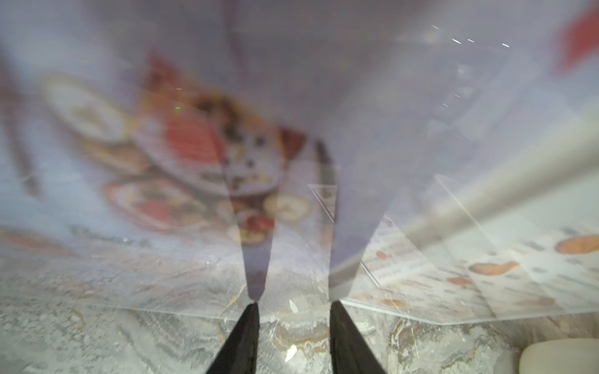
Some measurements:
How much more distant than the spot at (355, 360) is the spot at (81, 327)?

75 mm.

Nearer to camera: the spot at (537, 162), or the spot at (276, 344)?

The spot at (537, 162).

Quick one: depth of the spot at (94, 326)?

139 mm.

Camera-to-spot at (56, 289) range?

135 mm.

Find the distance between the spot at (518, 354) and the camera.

257 mm.

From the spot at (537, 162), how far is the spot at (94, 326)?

237 mm.

